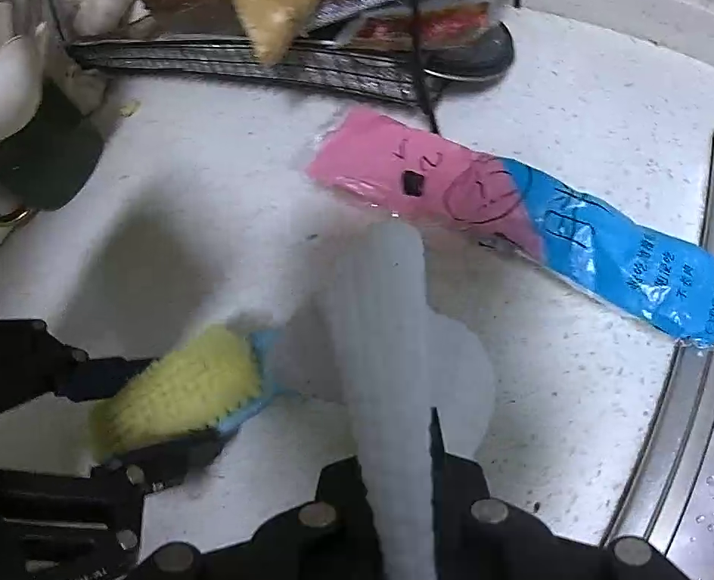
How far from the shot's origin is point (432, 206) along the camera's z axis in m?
0.210

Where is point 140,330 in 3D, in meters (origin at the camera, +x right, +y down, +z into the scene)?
(-0.124, 0.022, 0.244)

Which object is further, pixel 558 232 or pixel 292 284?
pixel 292 284

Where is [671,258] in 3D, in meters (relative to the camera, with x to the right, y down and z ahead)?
(0.131, -0.014, 0.161)

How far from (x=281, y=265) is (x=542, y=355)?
5.27 inches

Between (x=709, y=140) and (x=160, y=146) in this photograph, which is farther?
(x=160, y=146)

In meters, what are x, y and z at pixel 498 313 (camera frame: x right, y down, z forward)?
(0.062, 0.010, 0.195)

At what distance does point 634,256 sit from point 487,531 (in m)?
0.146

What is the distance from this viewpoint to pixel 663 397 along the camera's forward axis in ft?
0.519

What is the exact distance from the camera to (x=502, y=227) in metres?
0.189

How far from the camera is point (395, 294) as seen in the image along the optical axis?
0.098m

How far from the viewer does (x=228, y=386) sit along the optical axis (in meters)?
0.173

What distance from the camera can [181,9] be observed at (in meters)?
0.286

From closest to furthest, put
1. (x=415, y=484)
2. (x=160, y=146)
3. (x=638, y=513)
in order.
(x=415, y=484) → (x=638, y=513) → (x=160, y=146)

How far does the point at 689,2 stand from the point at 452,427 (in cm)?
30.1

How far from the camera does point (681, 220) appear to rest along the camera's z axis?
0.611 feet

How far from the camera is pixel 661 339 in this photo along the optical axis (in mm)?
169

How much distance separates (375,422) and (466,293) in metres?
0.132

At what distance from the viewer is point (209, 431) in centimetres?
16.9

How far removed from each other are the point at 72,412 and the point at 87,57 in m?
0.293

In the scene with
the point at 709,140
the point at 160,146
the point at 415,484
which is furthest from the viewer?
the point at 160,146

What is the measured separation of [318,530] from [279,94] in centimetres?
28.5

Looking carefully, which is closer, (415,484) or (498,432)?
(415,484)
